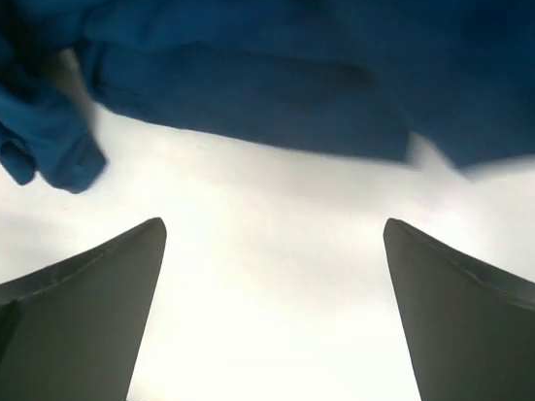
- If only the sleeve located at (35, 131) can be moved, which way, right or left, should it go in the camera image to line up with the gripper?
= right
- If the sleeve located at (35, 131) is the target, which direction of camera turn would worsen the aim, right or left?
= right
